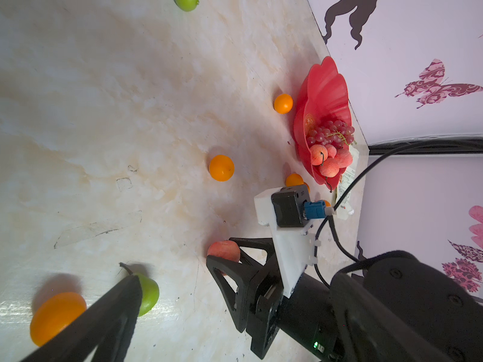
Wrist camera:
In the gripper's forward direction, the gap from the tips to the orange ball seen at (61, 309) measures 3.1 centimeters.
In the gripper's forward direction, the gap from the tips to the green fruit seen at (150, 287) measures 6.9 centimeters.
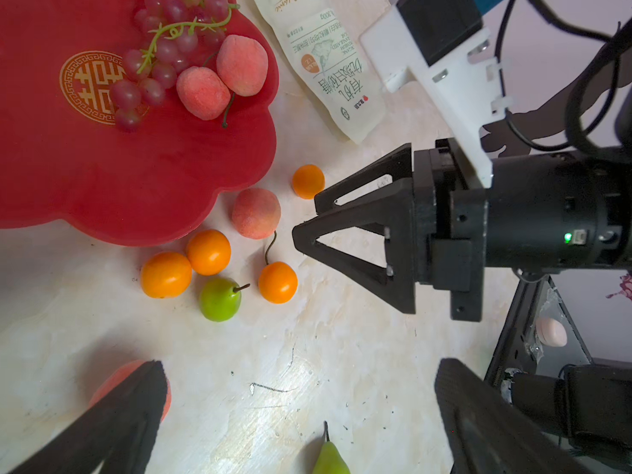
In the gripper's forward direction, the gap from the tips to the fruit bowl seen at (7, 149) measures 11.5 centimeters.
In the gripper's forward direction, the gap from the tips to the small orange ball seen at (207, 251) measures 11.6 centimeters.
